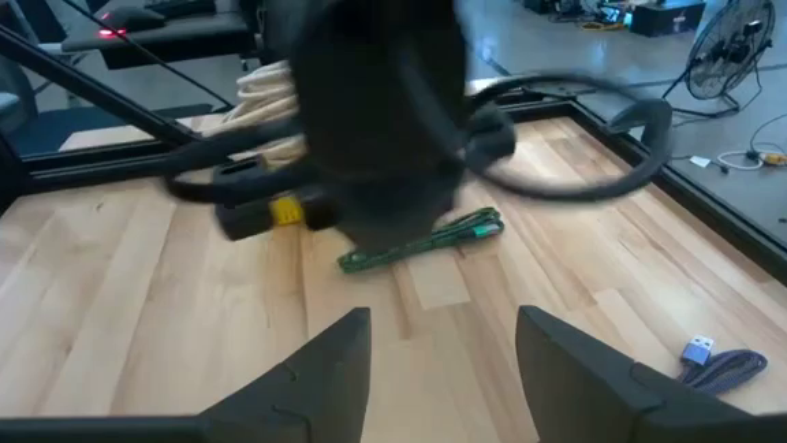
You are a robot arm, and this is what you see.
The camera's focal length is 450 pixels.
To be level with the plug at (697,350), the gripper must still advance 167 mm.
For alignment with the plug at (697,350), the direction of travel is right.
